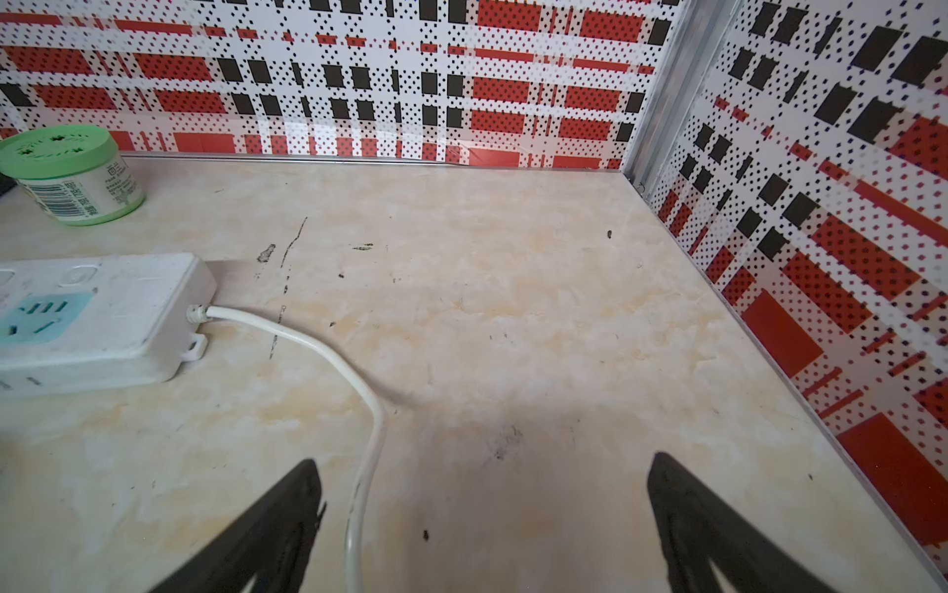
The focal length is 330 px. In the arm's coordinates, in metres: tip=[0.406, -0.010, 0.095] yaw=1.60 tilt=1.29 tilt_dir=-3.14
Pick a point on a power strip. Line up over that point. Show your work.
Power strip: pixel (97, 328)
Spot straight below the gripper: (460, 551)
Error right in the picture ≈ -0.204 m
Error up in the picture ≈ 0.086 m
Picture right, in the arm's axes = (cos(yaw), sin(yaw)) = (cos(1.60), sin(1.60)) = (-0.029, 1.000)
Picture up, in the arm's axes = (-sin(yaw), cos(yaw)) = (-1.000, -0.029)
Move = error right · picture right + error up · picture up = -0.204 · (-0.029, 1.000) + 0.086 · (-1.000, -0.029) = (-0.080, -0.206) m
Goal = tip + move = (0.406, -0.010) + (-0.080, -0.206) = (0.326, -0.216) m
Length of the move = √((-0.080)² + (-0.206)²) = 0.221 m
Lined up before moving (within 0.02 m)? 0.221 ≥ 0.02, so no
